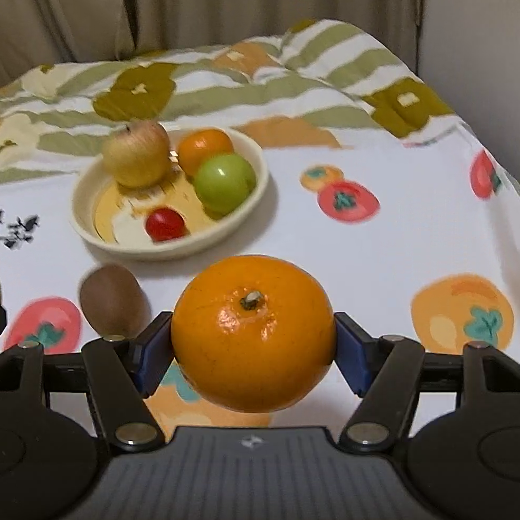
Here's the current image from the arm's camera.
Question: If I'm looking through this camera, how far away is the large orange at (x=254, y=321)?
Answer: approximately 11.0 cm

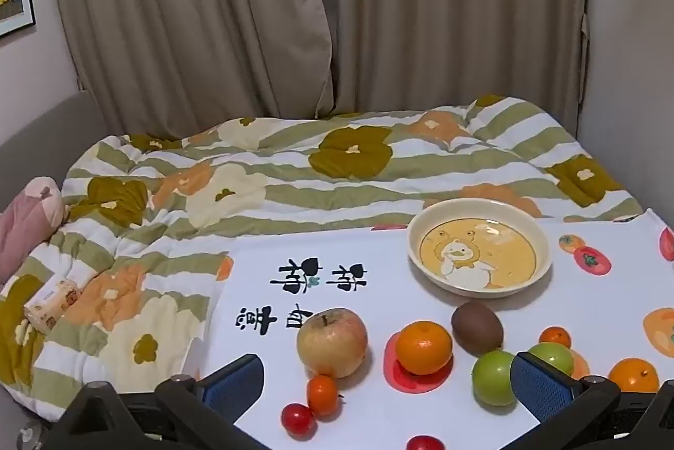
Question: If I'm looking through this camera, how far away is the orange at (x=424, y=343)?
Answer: approximately 37.3 cm

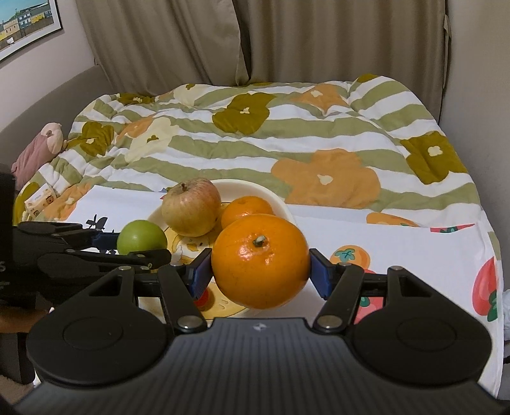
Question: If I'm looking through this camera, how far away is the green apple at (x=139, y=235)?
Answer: approximately 21.0 cm

